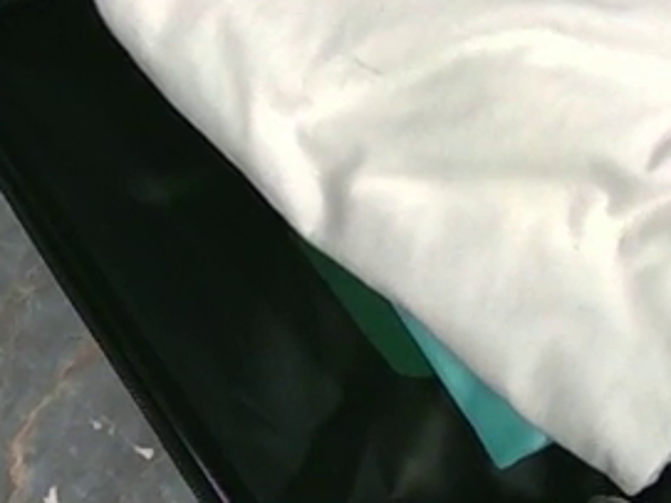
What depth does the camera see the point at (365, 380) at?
0.384m
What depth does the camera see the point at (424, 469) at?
0.390m
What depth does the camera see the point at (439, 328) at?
0.313m
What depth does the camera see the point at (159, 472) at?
0.427m
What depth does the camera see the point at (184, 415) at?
0.313m
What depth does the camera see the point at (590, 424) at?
0.304m
